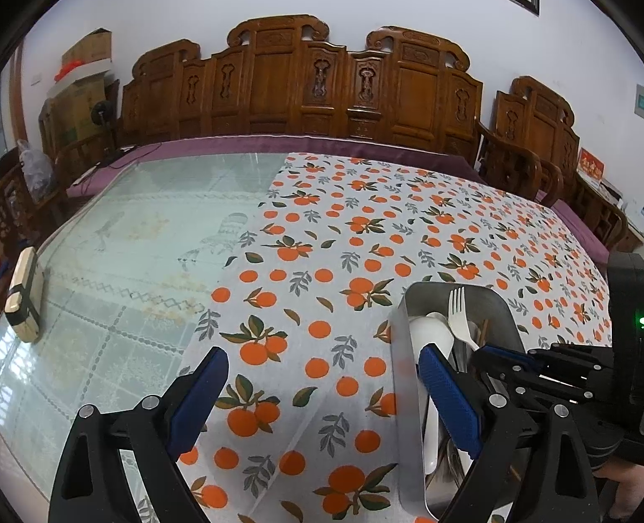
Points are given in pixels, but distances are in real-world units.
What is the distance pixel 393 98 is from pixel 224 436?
1330mm

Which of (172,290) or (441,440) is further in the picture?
(172,290)

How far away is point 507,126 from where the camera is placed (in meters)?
0.973

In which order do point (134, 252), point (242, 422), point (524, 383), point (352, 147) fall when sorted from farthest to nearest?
1. point (352, 147)
2. point (134, 252)
3. point (242, 422)
4. point (524, 383)

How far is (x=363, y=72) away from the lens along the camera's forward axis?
976mm

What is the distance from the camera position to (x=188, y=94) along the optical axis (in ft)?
3.491

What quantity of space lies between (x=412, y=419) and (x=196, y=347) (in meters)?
0.203

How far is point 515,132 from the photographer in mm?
974

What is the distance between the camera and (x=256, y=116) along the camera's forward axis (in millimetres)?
1117

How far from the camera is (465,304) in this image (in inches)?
9.55

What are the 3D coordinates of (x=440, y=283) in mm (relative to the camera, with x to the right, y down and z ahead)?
(114, 21, 231)

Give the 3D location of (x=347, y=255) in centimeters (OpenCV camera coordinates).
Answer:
(3.2, -0.8, 33.2)

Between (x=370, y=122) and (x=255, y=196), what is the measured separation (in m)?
0.918

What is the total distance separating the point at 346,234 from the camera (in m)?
0.366

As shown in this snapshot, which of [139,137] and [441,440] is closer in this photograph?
[441,440]

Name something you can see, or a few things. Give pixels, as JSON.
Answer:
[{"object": "tray", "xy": [409, 311]}]

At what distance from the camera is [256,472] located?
143 mm

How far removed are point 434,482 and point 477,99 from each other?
1470 mm
